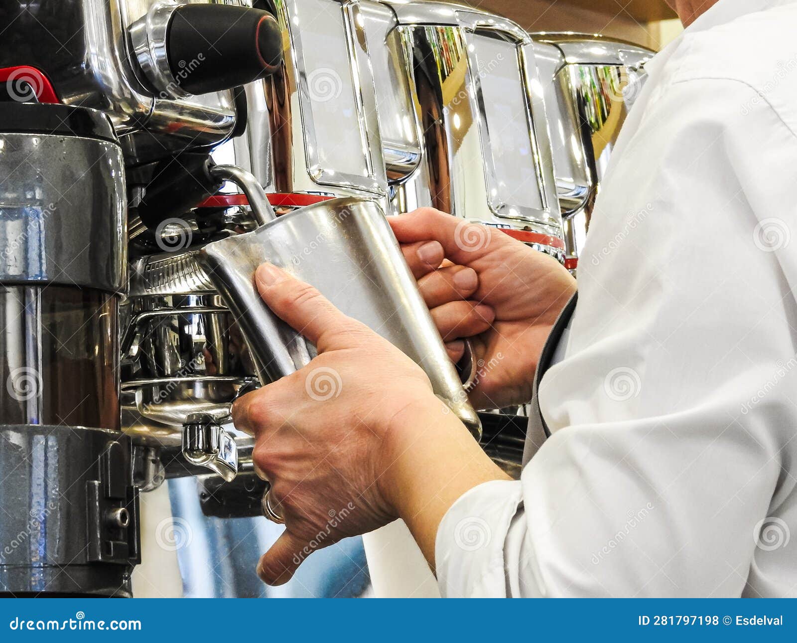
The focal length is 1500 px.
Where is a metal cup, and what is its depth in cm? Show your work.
Position in the image: (338, 275)
Endpoints: (214, 241), (477, 416)
Size in pixels = sqrt((477 - 214)^2 + (416 - 241)^2) = 316 px
Actual size ≈ 14.5 cm
Distance = focal length * actual size / size in pixels = 1500 * 14.5 / 316 = 68.8 cm
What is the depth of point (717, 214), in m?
0.544
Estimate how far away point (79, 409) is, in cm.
62.6
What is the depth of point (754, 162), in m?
0.539
